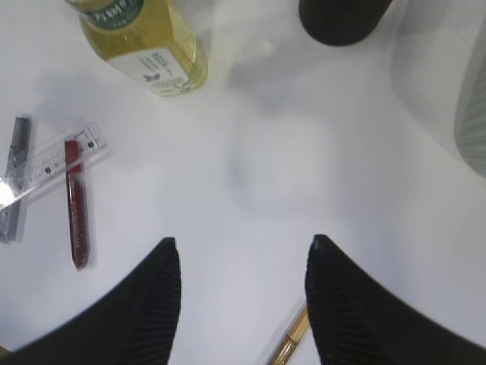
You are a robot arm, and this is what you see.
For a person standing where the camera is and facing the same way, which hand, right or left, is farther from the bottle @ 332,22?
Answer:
Left.
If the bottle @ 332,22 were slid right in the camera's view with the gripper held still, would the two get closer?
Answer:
No.
